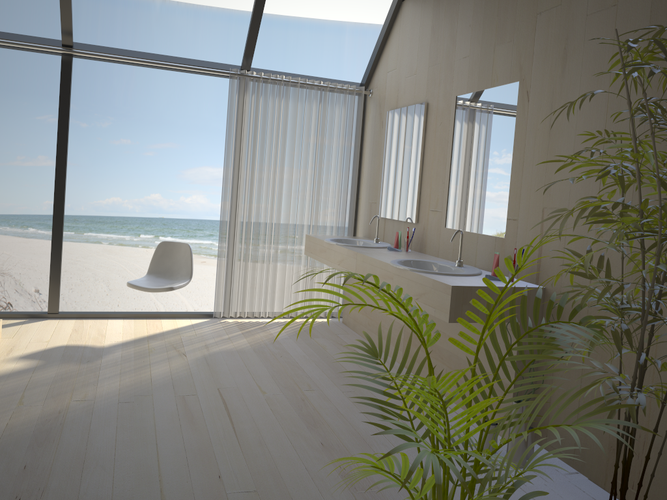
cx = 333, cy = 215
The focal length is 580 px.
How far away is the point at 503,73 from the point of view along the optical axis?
3292 mm

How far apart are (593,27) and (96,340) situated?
3.61m

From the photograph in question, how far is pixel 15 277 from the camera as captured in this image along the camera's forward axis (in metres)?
13.4

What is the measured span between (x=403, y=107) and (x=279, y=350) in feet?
6.71

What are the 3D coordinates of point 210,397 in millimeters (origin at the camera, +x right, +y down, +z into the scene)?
(-668, 990, 3135)

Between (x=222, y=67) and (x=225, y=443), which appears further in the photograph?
(x=222, y=67)

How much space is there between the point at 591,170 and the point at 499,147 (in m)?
1.34

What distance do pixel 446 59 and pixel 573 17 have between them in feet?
3.95

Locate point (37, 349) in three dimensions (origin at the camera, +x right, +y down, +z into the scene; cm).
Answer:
(-192, 87, 373)

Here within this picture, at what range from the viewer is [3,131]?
13.0m

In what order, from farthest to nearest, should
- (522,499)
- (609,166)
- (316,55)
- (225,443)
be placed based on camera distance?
(316,55)
(225,443)
(609,166)
(522,499)

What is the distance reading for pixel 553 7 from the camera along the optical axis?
2917 millimetres

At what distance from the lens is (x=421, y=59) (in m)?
4.26

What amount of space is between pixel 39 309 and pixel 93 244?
194 cm

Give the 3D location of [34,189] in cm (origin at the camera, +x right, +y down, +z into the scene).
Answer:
(-698, -60, 1348)

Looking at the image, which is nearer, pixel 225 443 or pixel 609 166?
pixel 609 166

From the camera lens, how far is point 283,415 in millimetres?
2964

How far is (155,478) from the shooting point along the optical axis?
88.8 inches

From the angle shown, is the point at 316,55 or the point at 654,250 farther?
the point at 316,55

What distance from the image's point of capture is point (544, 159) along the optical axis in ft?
9.58

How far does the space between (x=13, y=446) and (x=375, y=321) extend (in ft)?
8.61

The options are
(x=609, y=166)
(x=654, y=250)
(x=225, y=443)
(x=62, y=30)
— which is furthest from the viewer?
(x=62, y=30)

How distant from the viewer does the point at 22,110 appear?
43.4ft
